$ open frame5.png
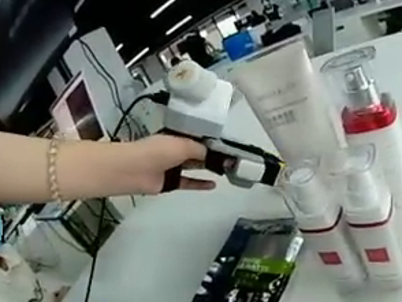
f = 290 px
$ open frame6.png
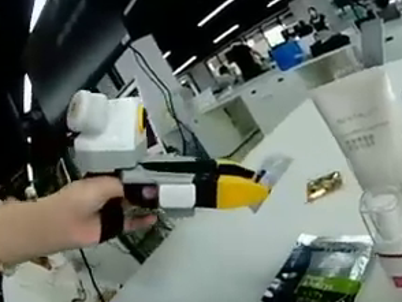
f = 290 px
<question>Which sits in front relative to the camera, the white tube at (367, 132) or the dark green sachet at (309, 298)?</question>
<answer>the white tube</answer>
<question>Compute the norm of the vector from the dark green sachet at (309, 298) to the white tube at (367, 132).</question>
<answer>18.3 cm</answer>
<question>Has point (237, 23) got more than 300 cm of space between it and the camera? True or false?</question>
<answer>true</answer>
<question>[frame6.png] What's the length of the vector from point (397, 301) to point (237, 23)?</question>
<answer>597.0 cm</answer>
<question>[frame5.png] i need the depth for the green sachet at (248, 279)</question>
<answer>27.4 cm</answer>
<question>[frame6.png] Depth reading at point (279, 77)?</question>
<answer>272.4 cm</answer>
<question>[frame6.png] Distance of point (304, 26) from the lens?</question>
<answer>512.9 cm</answer>
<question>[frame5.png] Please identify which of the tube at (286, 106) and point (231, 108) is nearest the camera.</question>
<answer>the tube at (286, 106)</answer>
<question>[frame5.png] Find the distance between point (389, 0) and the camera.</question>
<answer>211.4 cm</answer>
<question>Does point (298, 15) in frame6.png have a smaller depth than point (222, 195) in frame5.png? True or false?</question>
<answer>false</answer>
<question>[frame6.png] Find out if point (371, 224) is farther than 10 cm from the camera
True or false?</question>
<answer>true</answer>
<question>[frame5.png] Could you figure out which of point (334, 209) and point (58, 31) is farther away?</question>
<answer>point (58, 31)</answer>
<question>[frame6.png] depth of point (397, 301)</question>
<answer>18.0 cm</answer>
